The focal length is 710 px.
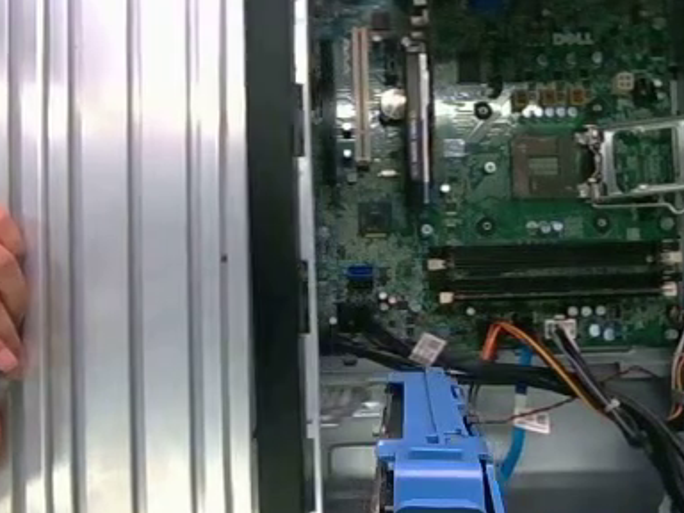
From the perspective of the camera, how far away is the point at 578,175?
1.483ft

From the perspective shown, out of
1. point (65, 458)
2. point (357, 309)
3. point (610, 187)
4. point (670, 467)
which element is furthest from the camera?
point (65, 458)

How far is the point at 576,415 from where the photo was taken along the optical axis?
46.2 centimetres

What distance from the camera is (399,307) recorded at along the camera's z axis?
0.45 meters

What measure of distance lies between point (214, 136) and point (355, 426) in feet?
0.71

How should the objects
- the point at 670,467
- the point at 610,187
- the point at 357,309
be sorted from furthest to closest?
the point at 610,187 → the point at 357,309 → the point at 670,467

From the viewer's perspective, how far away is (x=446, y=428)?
0.541ft

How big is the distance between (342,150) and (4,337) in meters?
0.24

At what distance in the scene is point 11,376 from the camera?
477 millimetres

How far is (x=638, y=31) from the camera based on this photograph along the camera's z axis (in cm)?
45.6

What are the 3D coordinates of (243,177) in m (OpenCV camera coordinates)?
(-0.065, -0.053, 0.481)

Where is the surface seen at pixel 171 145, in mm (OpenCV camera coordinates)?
(-113, -74, 486)

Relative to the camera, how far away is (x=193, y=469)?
469 mm

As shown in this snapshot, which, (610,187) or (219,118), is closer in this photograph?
(610,187)

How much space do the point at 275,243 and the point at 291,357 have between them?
49mm

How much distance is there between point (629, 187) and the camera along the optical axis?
0.45 m

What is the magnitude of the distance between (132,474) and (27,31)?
1.009ft

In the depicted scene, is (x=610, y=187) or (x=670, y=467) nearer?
(x=670, y=467)

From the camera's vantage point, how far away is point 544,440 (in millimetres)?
462

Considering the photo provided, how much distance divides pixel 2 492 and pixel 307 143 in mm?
340

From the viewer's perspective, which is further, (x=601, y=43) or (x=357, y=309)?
(x=601, y=43)

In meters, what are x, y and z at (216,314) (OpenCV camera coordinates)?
(-0.083, 0.039, 0.474)

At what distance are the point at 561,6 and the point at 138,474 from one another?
1.372ft
